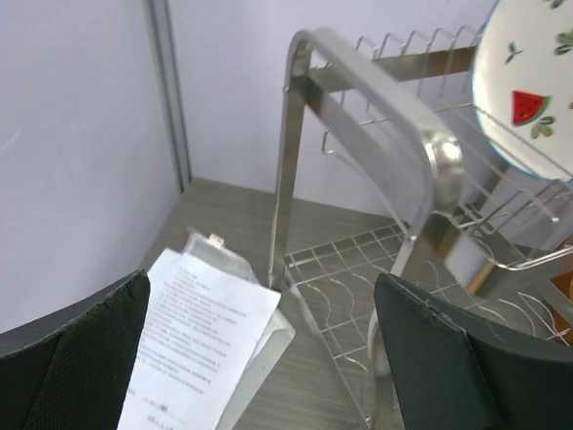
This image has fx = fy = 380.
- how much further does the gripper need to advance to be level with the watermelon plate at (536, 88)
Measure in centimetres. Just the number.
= 23.5
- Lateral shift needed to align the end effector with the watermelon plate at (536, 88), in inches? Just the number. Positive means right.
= 9.5
